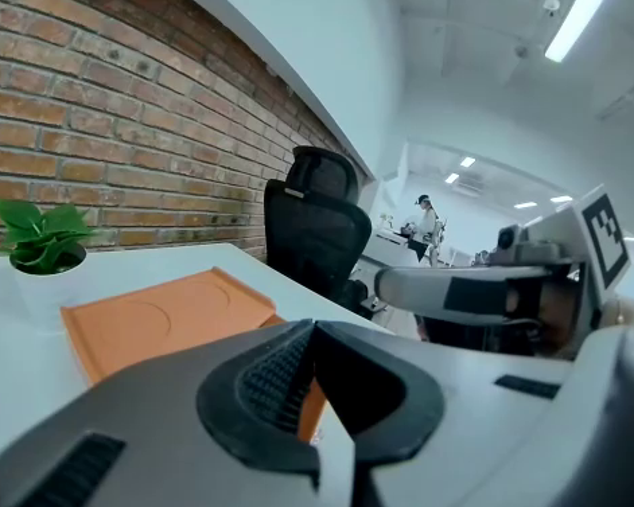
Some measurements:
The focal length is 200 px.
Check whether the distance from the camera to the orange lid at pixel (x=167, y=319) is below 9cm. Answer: no
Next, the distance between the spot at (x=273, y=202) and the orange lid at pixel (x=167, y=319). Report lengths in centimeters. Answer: Close to 61.7cm.
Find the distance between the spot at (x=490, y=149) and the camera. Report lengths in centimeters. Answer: Depth: 183.8cm.
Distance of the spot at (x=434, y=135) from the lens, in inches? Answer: It's 81.7in away.
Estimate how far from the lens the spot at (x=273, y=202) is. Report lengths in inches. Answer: 29.8in.
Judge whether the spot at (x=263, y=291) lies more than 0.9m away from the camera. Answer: no
